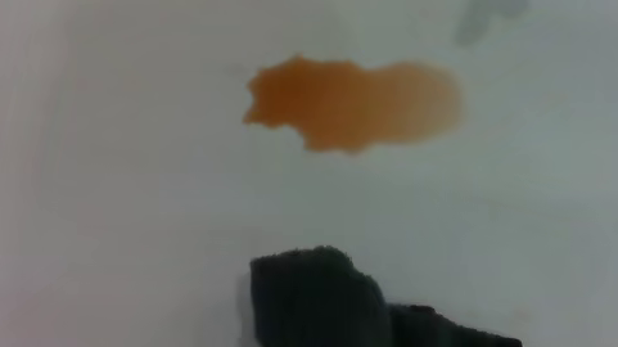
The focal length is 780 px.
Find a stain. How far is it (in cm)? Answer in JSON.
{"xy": [344, 107], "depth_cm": 29.2}
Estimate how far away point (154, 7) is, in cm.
30.2
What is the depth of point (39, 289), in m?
0.241
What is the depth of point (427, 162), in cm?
28.6
